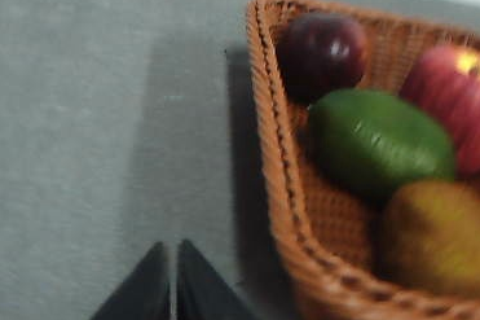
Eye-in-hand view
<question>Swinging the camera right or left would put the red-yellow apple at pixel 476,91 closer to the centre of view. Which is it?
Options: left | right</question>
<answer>right</answer>
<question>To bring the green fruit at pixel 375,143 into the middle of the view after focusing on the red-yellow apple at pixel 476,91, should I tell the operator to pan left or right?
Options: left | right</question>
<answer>left</answer>
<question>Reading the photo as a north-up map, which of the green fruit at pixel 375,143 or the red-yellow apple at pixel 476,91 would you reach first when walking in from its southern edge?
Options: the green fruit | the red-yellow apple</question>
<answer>the green fruit</answer>
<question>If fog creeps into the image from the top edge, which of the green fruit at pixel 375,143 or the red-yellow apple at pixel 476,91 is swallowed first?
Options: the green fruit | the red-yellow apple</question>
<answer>the red-yellow apple</answer>
